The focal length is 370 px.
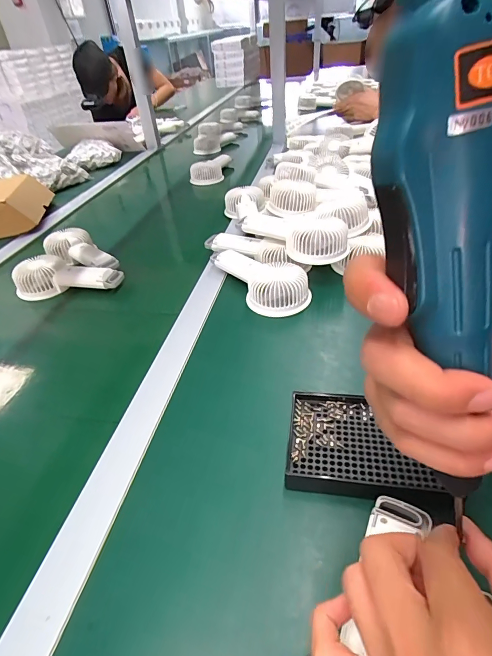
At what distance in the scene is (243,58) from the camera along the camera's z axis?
2.030 metres

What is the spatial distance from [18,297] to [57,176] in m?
0.518

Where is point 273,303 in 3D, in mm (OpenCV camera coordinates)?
(36, -33, 486)

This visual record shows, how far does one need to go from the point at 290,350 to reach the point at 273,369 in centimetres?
3.6

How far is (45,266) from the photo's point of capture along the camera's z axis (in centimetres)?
58.1

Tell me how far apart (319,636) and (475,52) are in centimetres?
25.2

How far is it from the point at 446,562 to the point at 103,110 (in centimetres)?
194.3

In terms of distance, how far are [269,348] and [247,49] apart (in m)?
2.314

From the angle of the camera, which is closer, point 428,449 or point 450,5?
point 450,5

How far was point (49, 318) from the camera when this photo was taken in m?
0.553

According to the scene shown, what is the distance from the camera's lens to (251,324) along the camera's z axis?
49.3cm

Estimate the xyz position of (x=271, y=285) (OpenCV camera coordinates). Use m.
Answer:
(0.033, -0.056, 0.482)

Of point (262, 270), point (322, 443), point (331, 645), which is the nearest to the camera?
point (331, 645)

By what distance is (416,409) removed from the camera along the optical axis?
151mm

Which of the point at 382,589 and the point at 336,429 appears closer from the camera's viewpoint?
the point at 382,589

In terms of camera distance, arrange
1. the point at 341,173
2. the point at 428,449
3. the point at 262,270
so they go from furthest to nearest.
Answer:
the point at 341,173
the point at 262,270
the point at 428,449

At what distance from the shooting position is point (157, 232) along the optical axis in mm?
1187

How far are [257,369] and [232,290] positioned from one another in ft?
0.505

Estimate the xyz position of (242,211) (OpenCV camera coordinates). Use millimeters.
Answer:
(-7, -226, 713)

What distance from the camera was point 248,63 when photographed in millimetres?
2143

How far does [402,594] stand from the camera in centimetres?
16.8

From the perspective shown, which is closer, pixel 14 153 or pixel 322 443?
pixel 322 443

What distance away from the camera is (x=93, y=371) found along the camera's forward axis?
0.466m
